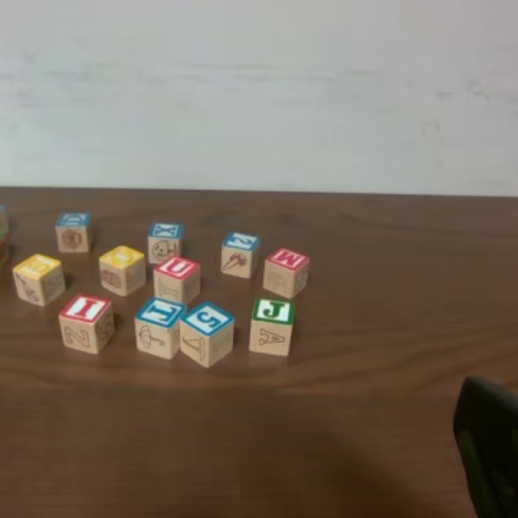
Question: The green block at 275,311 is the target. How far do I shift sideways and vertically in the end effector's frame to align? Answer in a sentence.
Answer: To line the gripper up with the green block at 275,311 in its own frame, it should move 4.8 centimetres to the right and 10.9 centimetres down.

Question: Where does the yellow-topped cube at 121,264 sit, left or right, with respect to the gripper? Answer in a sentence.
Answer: To bring the tool in line with the yellow-topped cube at 121,264, nudge it left.

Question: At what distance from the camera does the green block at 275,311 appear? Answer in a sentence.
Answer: The green block at 275,311 is at a depth of 34.5 centimetres.

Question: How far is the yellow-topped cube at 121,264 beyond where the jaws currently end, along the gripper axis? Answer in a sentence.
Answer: The forward distance from the fingertips along the tool axis to the yellow-topped cube at 121,264 is 28.9 centimetres.

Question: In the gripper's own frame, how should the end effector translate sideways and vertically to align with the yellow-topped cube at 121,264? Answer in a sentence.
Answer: The alignment correction needed for the yellow-topped cube at 121,264 in the end effector's frame is 7.6 centimetres to the left and 10.0 centimetres down.

